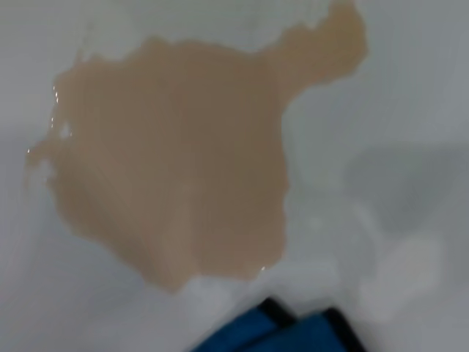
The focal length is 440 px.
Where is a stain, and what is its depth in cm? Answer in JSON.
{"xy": [175, 155], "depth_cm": 24.4}
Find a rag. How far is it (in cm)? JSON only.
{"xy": [278, 331], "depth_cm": 23.1}
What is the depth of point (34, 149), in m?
0.241
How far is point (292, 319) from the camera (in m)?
0.233
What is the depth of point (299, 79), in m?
0.253
